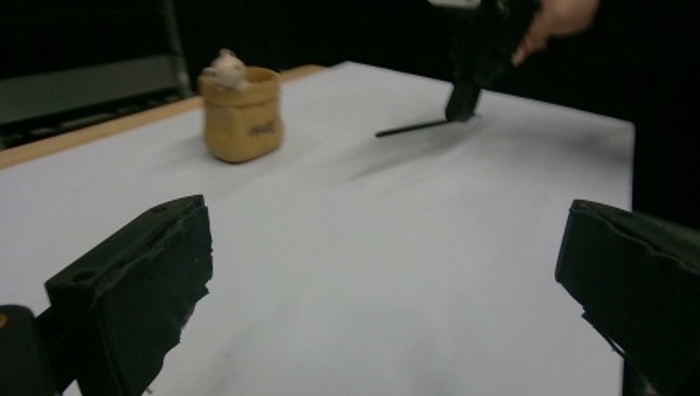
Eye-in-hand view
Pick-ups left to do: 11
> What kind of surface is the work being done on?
It is a table with a plain white top.
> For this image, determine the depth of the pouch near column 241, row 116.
around 342 mm
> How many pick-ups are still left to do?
11 pick-ups
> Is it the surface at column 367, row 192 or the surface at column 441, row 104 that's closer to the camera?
the surface at column 367, row 192
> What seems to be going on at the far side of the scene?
Someone seems to be using a dark hand-held tool to pick up or put down a thin black stick.
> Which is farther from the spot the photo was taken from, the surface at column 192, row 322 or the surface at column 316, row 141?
the surface at column 316, row 141
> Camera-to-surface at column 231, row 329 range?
around 206 mm
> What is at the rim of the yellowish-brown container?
A small pale figure
